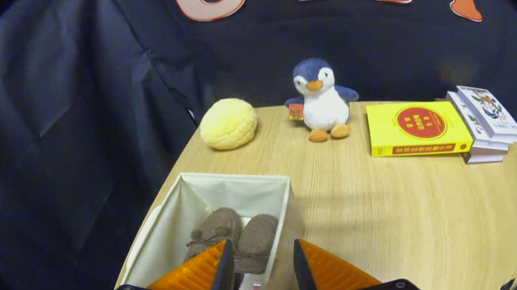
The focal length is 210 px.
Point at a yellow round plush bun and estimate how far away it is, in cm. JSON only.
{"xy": [228, 123], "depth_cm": 54.0}
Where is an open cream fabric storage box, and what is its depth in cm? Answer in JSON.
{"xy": [237, 182], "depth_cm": 31.2}
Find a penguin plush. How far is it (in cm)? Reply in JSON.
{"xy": [321, 98], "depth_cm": 49.2}
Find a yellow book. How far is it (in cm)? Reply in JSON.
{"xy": [416, 128], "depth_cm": 42.1}
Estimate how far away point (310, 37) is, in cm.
57.8
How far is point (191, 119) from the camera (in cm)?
106.5
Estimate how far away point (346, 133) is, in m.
0.515
